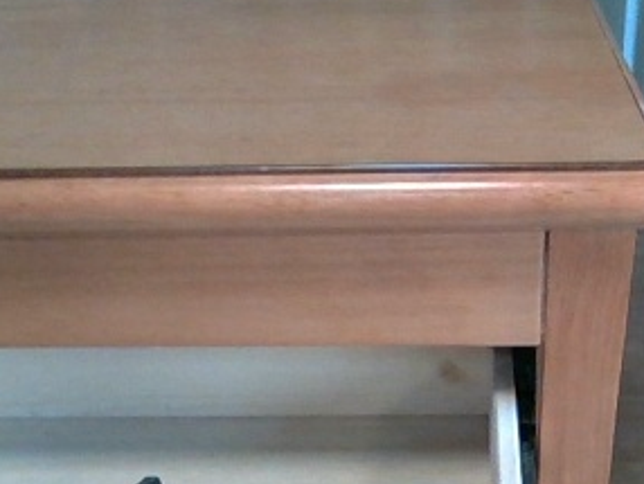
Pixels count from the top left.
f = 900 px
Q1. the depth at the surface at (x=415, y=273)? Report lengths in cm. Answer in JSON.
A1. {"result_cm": 38.3}

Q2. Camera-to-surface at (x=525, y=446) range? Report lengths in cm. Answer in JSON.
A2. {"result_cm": 43.6}

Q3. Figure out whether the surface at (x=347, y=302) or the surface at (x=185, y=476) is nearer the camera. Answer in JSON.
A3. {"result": "surface at (x=347, y=302)"}

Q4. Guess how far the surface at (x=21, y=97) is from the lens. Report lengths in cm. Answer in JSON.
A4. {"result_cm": 47.0}

